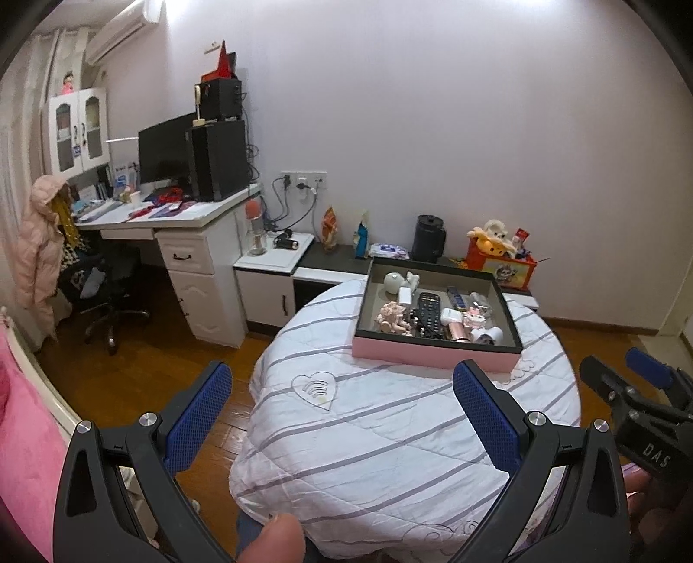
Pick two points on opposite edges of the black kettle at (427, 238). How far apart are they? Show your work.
True size ≈ 14.9 cm
Edges: (414, 236), (445, 241)
Size in the image = √((445 - 414)² + (241 - 236)²) = 31 px
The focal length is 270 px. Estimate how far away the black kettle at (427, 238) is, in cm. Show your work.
Depth = focal length × true size / size in the image = 270 × 14.9 / 31 = 129.8 cm
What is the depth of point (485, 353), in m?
0.36
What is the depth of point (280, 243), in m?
1.30
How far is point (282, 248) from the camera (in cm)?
130.7
